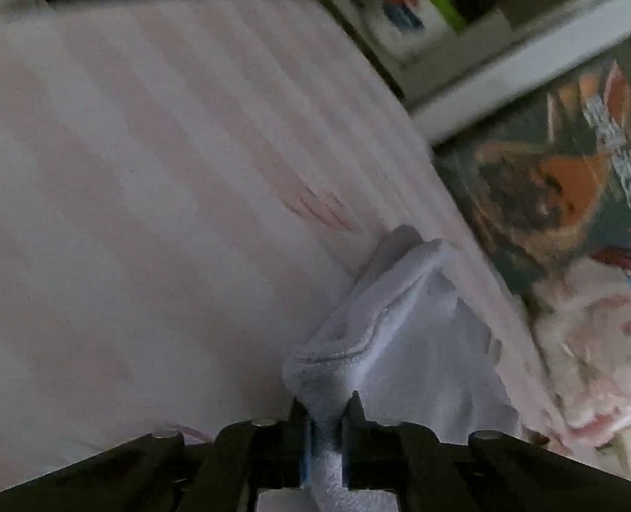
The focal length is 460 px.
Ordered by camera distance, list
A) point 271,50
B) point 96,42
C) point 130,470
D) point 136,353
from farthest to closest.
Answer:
1. point 271,50
2. point 96,42
3. point 136,353
4. point 130,470

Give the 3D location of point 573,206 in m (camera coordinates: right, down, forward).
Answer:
(0.266, -0.056, 0.419)

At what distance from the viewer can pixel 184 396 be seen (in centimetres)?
15.4

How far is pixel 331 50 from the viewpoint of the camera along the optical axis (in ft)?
1.28

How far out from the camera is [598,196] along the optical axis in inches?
16.02

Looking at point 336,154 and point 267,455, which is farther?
point 336,154

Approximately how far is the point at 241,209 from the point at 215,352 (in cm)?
7.5

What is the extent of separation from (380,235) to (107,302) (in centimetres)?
20.1

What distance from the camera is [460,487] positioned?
68 mm

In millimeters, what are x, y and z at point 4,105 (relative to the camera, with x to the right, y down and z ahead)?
(-121, -61, 140)

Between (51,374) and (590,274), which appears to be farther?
(590,274)

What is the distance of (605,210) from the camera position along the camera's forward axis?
407 millimetres

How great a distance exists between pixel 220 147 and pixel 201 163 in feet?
0.06

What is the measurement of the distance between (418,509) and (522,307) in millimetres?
496

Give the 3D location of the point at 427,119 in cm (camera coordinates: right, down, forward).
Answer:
(11.8, -14.6, 46.1)

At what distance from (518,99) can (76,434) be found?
0.47 m

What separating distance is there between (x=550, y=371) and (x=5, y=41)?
1.903 feet

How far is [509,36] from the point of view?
0.44m

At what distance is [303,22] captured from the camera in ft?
1.23

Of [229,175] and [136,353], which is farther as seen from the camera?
[229,175]

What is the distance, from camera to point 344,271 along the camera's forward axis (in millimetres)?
258

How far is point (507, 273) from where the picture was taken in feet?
1.50

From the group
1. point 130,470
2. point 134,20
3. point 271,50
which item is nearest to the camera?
point 130,470
